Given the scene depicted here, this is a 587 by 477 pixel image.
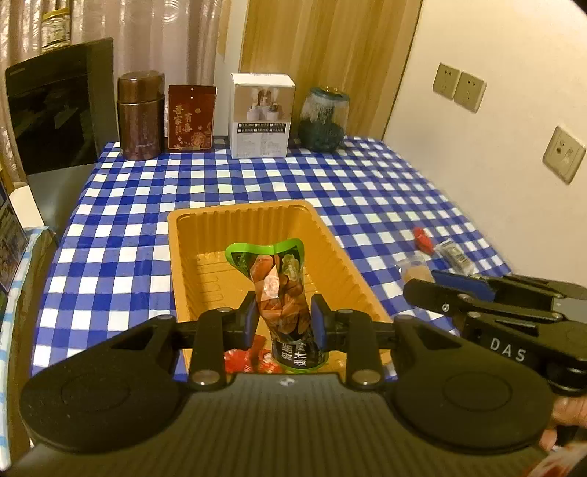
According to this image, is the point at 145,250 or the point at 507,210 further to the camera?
the point at 507,210

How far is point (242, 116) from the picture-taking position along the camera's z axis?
55.2cm

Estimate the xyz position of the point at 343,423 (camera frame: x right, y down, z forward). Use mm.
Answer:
(12, 39, 45)

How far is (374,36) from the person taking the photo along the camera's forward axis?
60.4 cm

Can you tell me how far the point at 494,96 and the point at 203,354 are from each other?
0.727 meters

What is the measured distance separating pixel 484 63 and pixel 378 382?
74.6 centimetres

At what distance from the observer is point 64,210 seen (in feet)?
2.354

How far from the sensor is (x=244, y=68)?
590mm

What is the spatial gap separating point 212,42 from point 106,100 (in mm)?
743

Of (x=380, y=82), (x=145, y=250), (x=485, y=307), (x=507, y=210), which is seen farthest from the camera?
(x=380, y=82)

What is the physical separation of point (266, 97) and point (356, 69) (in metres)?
0.333

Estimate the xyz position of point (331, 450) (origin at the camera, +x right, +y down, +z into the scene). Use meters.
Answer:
(0.008, 0.040, 0.038)

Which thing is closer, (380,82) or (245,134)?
(245,134)

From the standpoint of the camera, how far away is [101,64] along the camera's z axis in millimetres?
573

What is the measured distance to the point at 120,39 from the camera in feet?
3.115

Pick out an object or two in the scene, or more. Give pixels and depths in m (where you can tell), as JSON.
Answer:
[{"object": "orange tray", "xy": [191, 264]}, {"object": "green-edged snack pouch", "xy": [281, 294], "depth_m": 0.137}]

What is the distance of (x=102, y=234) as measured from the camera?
36.9 cm

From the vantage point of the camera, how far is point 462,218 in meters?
0.584
